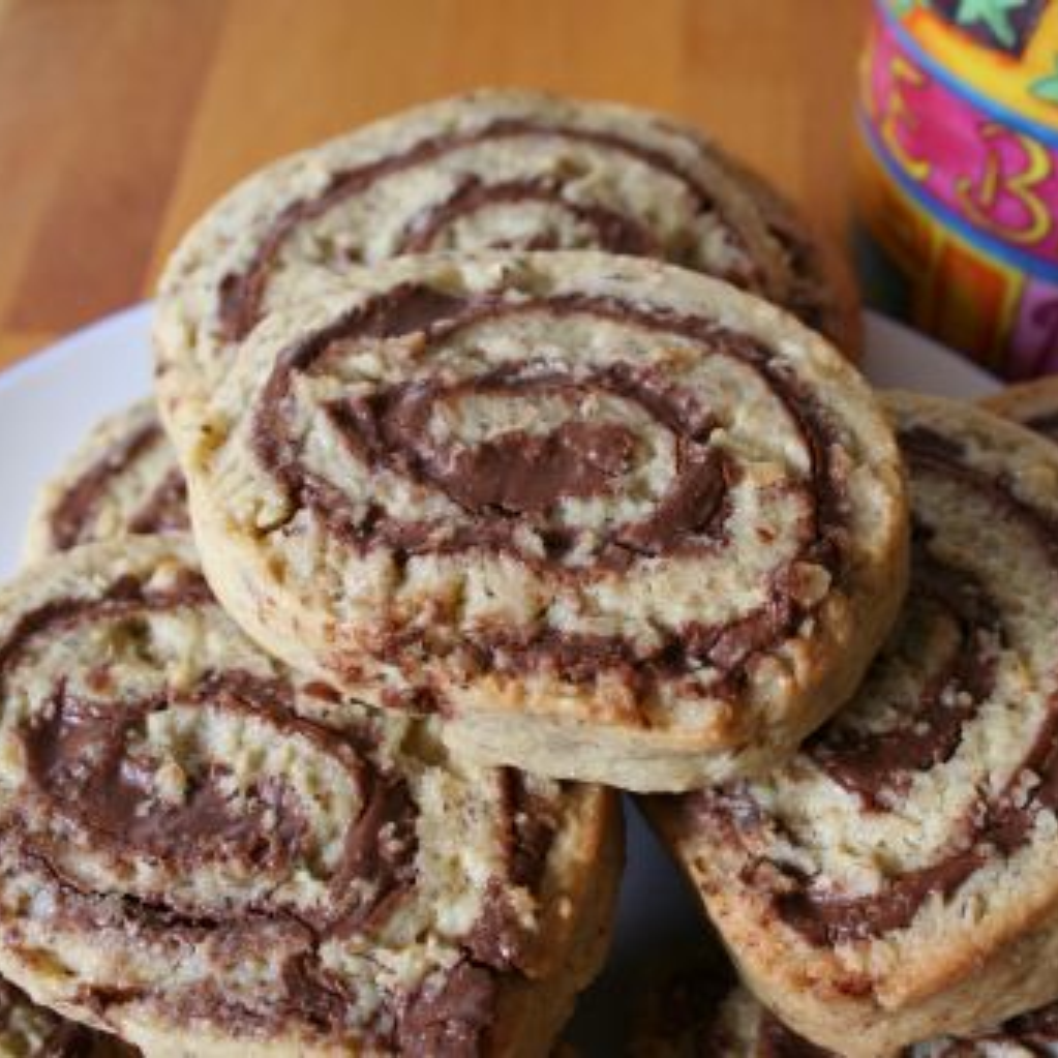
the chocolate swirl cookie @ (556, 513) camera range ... 0.227 m
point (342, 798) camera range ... 0.229 m
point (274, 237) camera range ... 0.268 m
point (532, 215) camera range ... 0.269 m
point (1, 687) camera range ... 0.237 m
